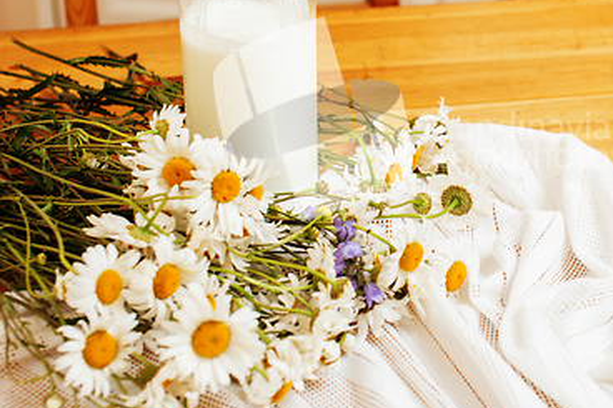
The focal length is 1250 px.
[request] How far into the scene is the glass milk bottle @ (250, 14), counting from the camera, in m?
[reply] 0.971 m or so.
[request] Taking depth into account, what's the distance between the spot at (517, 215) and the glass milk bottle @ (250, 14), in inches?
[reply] I get 11.4 in.
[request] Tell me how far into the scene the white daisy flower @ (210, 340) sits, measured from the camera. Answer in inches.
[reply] It's about 33.7 in away.
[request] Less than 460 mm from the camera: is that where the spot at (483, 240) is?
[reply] No
